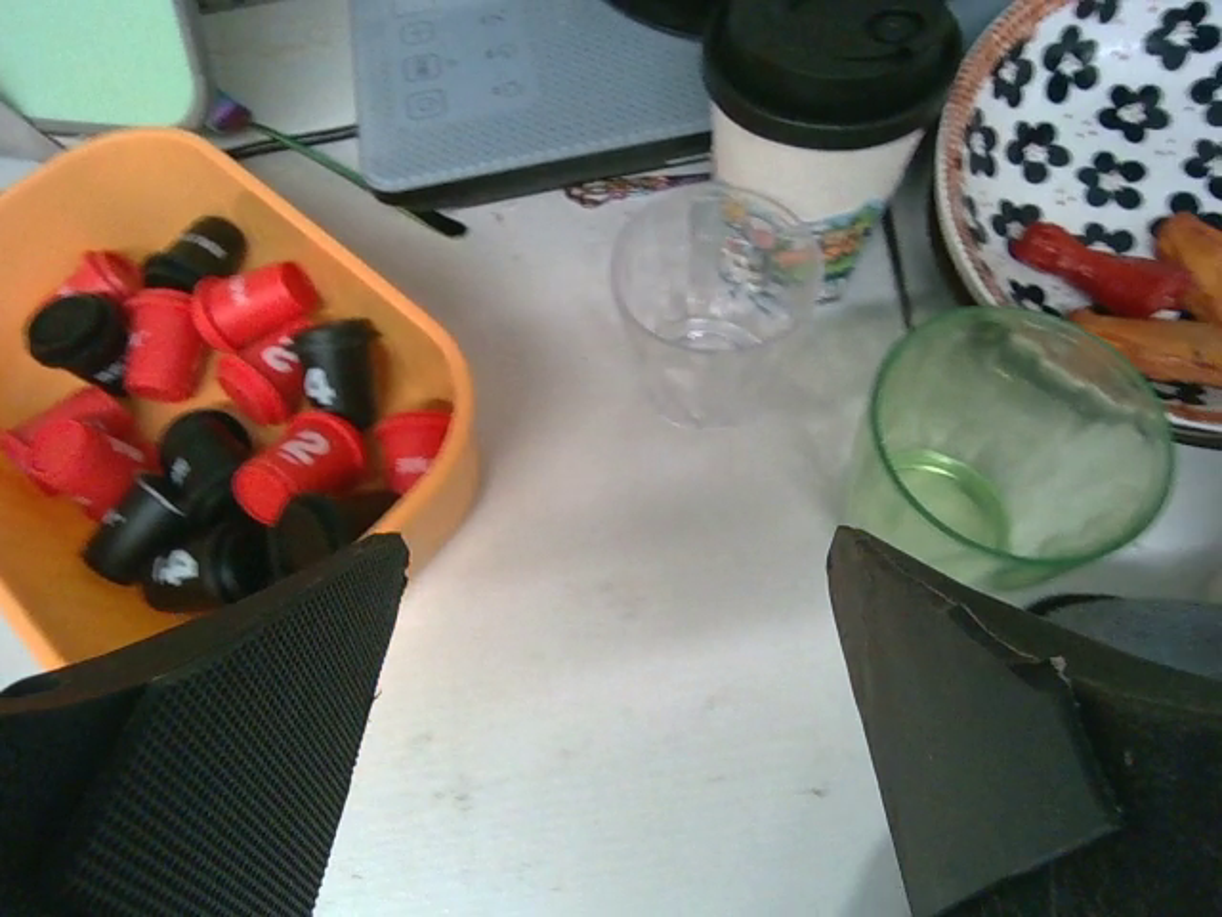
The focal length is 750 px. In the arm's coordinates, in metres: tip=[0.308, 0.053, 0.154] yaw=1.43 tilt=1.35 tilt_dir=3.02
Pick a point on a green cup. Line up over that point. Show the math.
Green cup: at (1016, 457)
Going straight down, the gripper lands at: (639, 686)
Gap right in the picture ≈ 0.141 m
Gap up in the picture ≈ 0.074 m
Picture right, in the arm's axes = (cos(yaw), sin(yaw)) = (cos(1.43), sin(1.43)) = (0.140, 0.990)
Picture up, in the arm's axes = (-sin(yaw), cos(yaw)) = (-0.990, 0.140)
Move = gap right * picture right + gap up * picture up = 0.141 * (0.140, 0.990) + 0.074 * (-0.990, 0.140) = (-0.054, 0.150) m
Target = tip + move = (0.308, 0.053) + (-0.054, 0.150) = (0.254, 0.203) m
Length of the move = sqrt((-0.054)^2 + 0.150^2) = 0.159 m
Lined up already (within 0.02 m)? 0.159 >= 0.02, so no
